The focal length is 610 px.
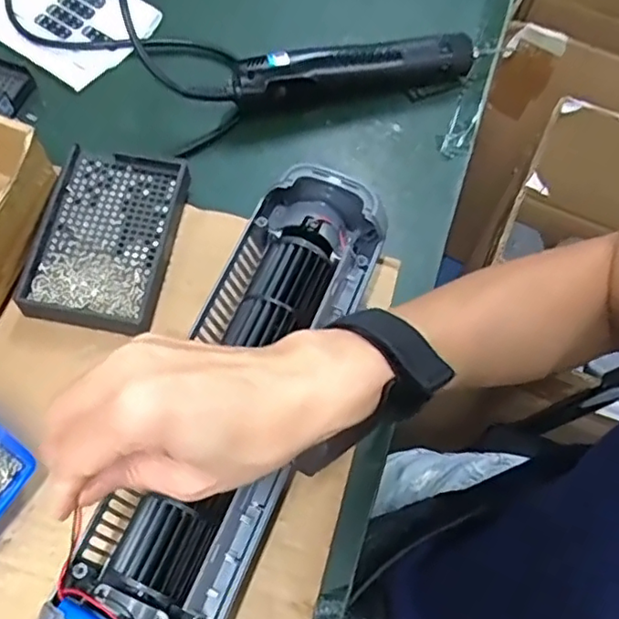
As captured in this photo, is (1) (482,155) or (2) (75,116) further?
(1) (482,155)

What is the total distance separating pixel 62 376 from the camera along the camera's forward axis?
15.62 inches

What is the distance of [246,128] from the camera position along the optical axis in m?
0.506

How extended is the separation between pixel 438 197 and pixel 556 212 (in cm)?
58.1

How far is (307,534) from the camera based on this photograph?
1.199 ft

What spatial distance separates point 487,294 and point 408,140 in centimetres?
22.3

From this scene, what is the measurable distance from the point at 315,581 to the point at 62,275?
26.0 centimetres

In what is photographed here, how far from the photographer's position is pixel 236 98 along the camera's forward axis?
48.4cm

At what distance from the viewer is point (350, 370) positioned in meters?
0.271

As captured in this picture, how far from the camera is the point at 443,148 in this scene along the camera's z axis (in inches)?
20.44

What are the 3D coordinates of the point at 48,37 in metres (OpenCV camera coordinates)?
(-0.228, -0.236, 0.536)

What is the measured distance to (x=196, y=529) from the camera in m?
0.311

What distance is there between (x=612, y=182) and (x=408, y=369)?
78.9 cm

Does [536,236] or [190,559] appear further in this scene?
[536,236]

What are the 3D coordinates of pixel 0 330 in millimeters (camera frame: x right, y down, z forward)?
(-212, 15, 403)

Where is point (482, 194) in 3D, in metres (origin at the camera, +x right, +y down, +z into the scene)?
(0.308, -0.203, 1.156)

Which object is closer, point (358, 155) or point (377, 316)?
point (377, 316)

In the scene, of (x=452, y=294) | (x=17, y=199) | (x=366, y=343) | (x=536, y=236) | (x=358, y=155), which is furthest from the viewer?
(x=536, y=236)

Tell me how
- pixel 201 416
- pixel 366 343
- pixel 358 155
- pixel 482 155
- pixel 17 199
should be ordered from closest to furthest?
pixel 201 416
pixel 366 343
pixel 17 199
pixel 358 155
pixel 482 155

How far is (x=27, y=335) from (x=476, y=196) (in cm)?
93.1

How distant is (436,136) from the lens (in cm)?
52.6

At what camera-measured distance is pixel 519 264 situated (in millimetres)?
346

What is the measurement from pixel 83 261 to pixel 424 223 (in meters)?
0.254
